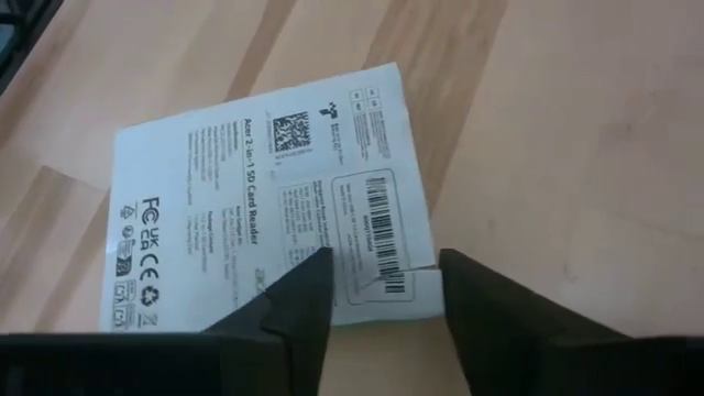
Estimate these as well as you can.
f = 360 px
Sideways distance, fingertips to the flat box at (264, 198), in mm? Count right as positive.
-40

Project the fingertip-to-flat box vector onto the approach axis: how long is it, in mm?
15

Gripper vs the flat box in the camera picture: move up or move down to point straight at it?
up

